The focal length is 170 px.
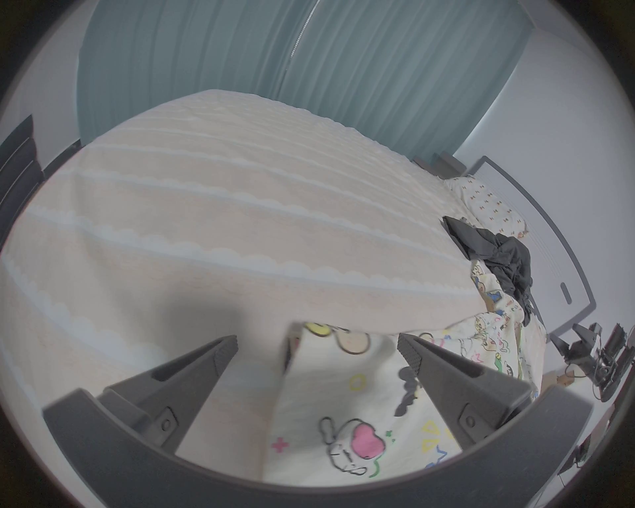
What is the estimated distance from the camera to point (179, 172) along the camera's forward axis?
15.2 cm

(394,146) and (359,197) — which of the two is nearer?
(359,197)

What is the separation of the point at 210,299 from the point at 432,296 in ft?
0.767

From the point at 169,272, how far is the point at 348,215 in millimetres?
200

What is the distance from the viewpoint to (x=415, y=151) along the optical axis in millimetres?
1304

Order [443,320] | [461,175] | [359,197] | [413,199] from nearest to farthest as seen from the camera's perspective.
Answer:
[443,320], [359,197], [413,199], [461,175]

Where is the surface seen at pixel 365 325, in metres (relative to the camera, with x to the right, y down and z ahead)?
(0.039, 0.057, 0.128)

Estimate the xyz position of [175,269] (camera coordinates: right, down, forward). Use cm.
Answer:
(-9.7, 1.0, 9.8)

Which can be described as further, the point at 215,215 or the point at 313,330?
the point at 215,215

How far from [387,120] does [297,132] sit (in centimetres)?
110.2

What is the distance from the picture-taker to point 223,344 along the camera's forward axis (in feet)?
0.240

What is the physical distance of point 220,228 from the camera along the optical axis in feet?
0.433

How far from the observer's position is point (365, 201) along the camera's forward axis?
0.266 m

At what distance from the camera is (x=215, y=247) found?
120 mm

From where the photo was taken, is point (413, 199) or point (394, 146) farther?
point (394, 146)

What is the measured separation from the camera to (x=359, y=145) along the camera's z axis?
0.568m

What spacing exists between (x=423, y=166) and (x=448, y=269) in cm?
156.9

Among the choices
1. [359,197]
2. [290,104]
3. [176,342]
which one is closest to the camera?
[176,342]

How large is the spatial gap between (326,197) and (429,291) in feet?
0.597

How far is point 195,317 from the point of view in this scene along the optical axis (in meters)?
0.087

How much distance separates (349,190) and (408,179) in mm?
401

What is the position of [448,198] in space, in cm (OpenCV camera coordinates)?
(67.9, -28.6, 72.6)

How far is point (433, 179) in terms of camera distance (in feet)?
3.026
